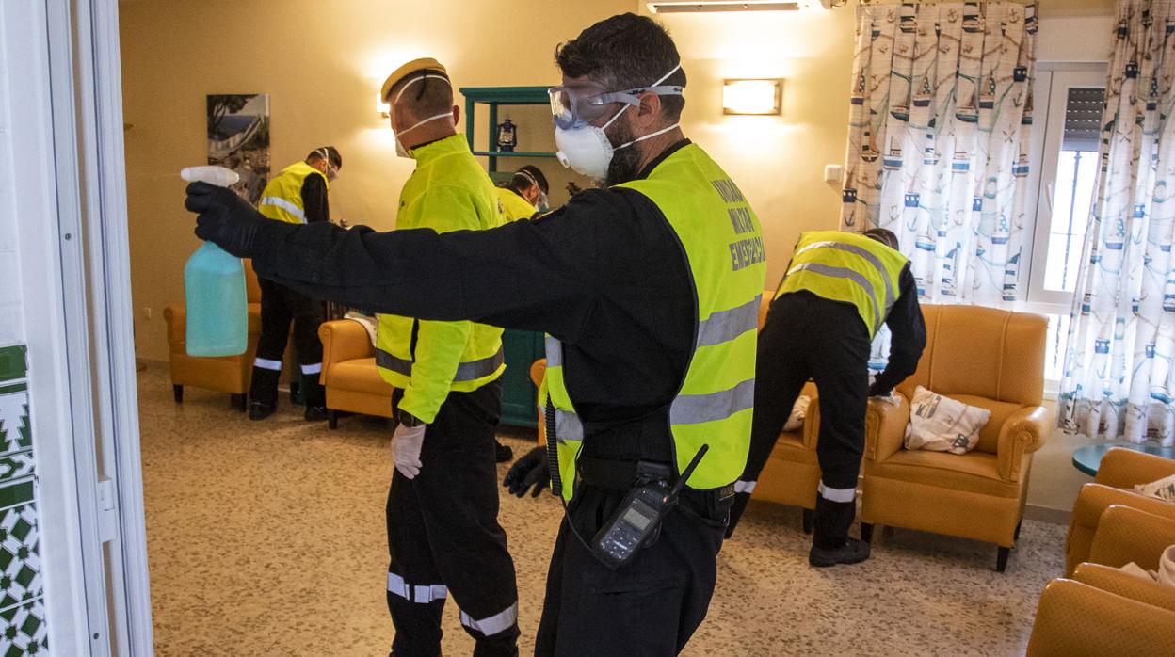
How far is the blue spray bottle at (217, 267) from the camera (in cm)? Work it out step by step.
Edges: (211, 165), (218, 357)
Physical span ≈ 27.3 cm
Span in pixels = √((218 - 211)² + (357 - 165)²) = 192 px
Focal length ≈ 900 px
Depth = focal length × physical span / span in pixels = 900 × 27.3 / 192 = 128.0 cm
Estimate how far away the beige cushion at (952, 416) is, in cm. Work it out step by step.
Edges: (909, 413), (979, 438)
Physical span ≈ 32.7 cm
Span in pixels = √((979 - 909)² + (438 - 413)²) = 74 px
Depth = focal length × physical span / span in pixels = 900 × 32.7 / 74 = 397.7 cm
